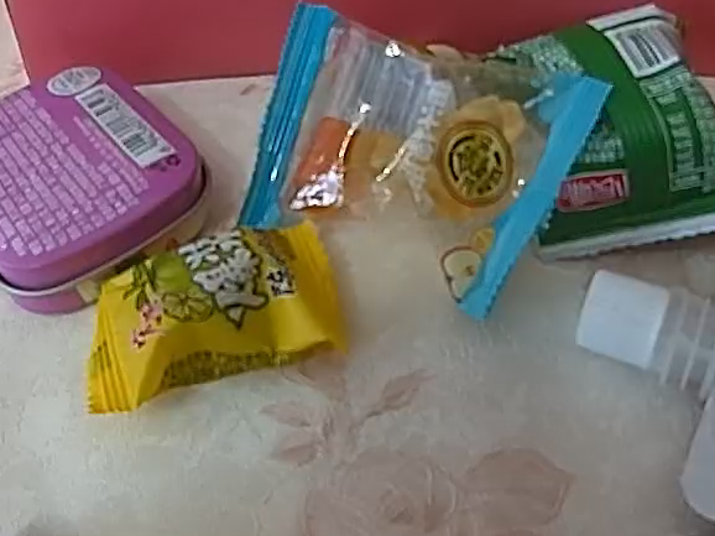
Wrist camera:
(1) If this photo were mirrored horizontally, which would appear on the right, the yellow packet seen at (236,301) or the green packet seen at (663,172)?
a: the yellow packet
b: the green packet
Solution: a
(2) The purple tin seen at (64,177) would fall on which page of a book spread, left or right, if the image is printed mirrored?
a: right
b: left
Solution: a
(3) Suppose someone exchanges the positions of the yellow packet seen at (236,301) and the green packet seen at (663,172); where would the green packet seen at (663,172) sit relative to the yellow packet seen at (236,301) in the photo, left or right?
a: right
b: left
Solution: b
